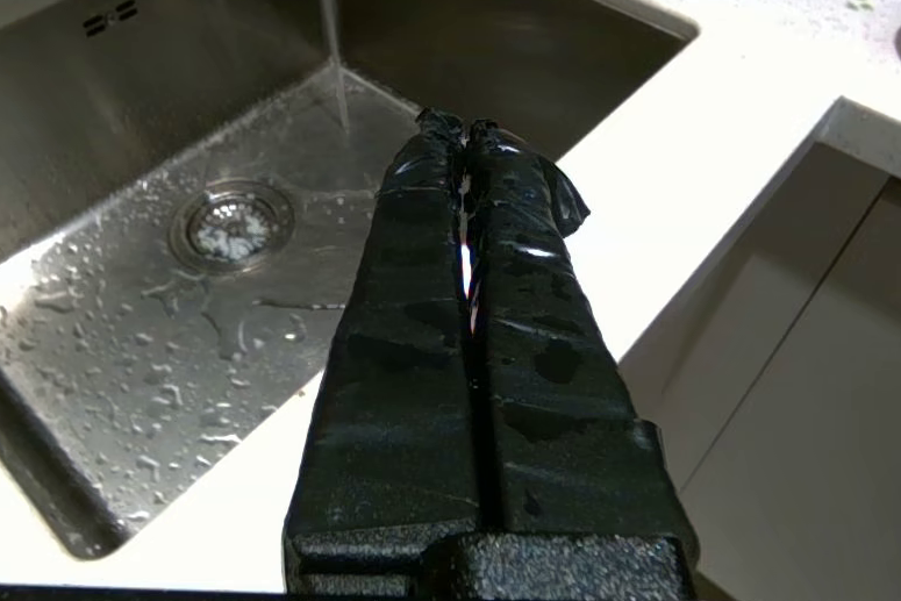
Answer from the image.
For the drain at pixel (235,223), the width is 11.3cm.
